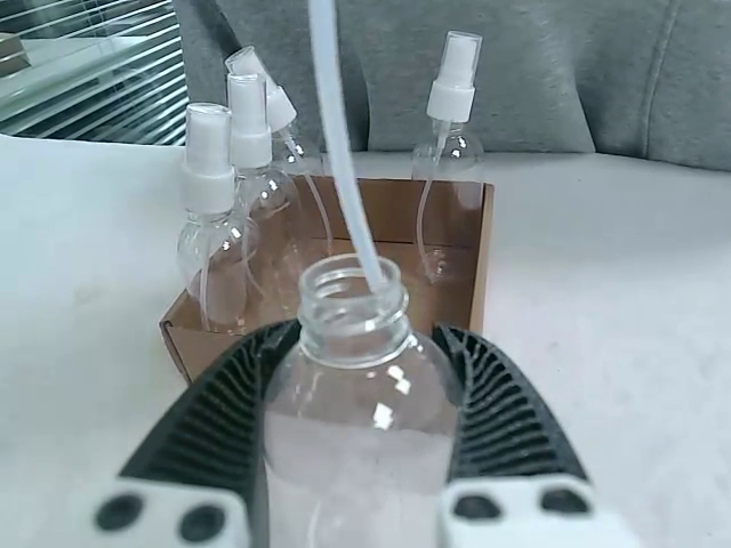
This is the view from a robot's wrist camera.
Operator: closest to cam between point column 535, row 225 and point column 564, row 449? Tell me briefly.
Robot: It's point column 564, row 449.
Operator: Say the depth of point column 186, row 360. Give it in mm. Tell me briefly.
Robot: Close to 254 millimeters.
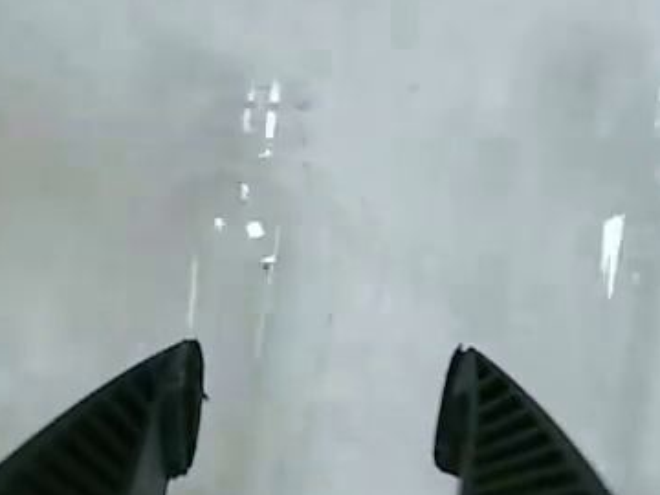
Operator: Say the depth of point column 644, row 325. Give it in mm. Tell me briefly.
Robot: Close to 199 millimeters.
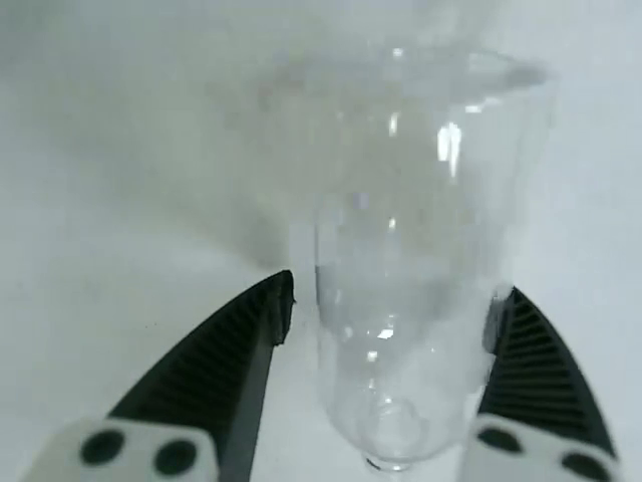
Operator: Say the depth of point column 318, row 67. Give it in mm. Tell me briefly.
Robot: Close to 119 millimeters.
